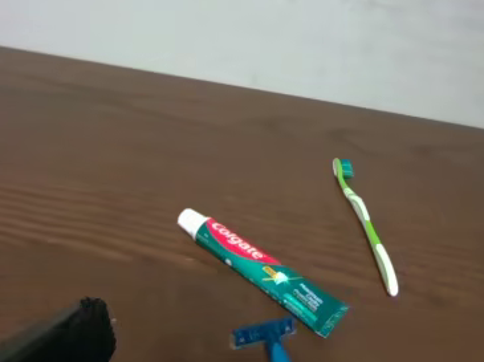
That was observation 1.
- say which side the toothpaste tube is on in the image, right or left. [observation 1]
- right
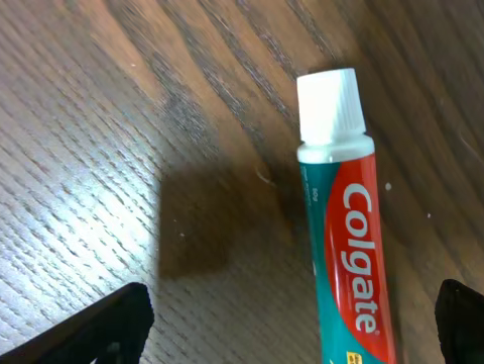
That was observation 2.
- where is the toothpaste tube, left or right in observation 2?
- right
